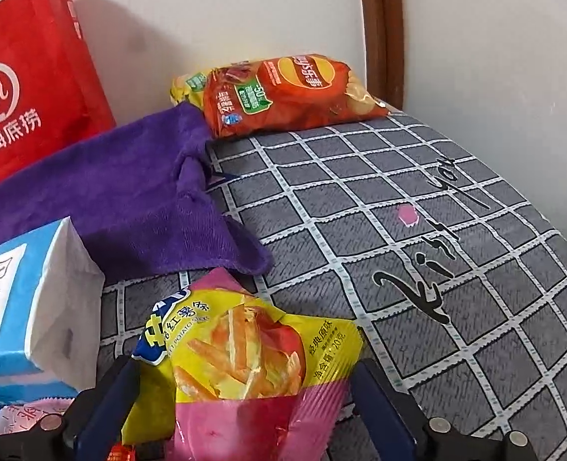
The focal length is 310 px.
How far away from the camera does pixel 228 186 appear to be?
24.3 cm

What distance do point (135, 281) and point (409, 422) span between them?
0.560ft

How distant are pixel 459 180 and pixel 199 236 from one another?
225 mm

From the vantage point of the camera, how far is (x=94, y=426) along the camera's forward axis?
0.189 feet

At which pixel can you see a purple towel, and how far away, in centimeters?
(120, 199), 24.6 centimeters

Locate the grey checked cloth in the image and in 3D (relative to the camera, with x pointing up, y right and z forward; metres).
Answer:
(463,258), at (-0.013, 0.115, 0.170)

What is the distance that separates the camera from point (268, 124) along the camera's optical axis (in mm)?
295

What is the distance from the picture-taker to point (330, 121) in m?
0.319

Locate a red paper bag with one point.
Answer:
(10,84)

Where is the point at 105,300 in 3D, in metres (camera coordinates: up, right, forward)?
(-0.041, -0.112, 0.166)

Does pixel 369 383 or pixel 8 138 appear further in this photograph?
pixel 8 138

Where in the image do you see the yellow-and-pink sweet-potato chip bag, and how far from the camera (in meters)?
(244, 387), 0.078 meters

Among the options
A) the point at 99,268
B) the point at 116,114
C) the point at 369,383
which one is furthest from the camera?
the point at 116,114

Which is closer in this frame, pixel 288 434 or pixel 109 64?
pixel 288 434

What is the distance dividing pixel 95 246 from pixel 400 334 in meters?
0.180

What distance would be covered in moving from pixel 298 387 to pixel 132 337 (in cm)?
10.7

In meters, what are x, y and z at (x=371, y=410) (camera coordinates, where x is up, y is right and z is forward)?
(-0.055, 0.030, 0.082)

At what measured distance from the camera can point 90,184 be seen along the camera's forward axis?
0.902 feet

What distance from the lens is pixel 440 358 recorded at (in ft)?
0.406

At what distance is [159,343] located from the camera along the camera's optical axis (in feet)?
0.325

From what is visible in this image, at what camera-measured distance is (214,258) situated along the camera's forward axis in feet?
0.529

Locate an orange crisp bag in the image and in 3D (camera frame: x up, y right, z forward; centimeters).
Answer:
(289, 93), at (14.4, 1.0, 30.0)
